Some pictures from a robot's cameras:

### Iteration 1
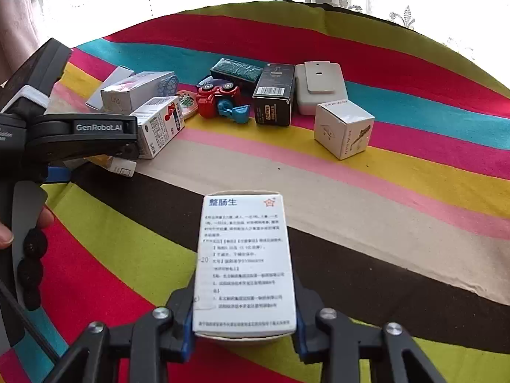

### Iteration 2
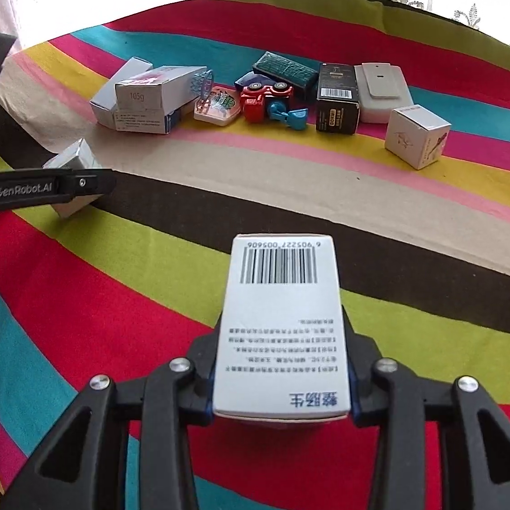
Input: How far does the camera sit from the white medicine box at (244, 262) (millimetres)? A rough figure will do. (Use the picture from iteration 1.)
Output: 89
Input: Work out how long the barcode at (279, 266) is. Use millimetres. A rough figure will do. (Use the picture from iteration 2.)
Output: 26
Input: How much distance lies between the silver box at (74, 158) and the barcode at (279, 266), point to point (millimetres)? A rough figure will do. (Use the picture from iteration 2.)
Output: 169
